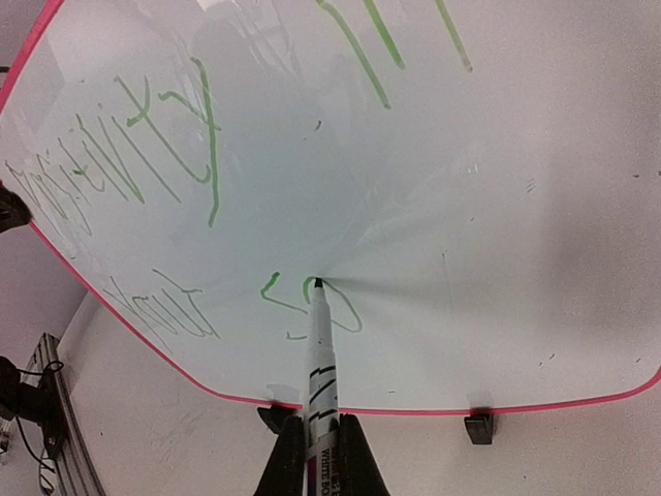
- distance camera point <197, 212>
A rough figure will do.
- 5 inches.
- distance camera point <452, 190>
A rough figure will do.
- 4 inches.
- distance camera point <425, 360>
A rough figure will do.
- 6 inches.
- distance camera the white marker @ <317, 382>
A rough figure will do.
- 4 inches.
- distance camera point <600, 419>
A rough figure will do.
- 6 inches.
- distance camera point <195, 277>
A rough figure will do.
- 7 inches.
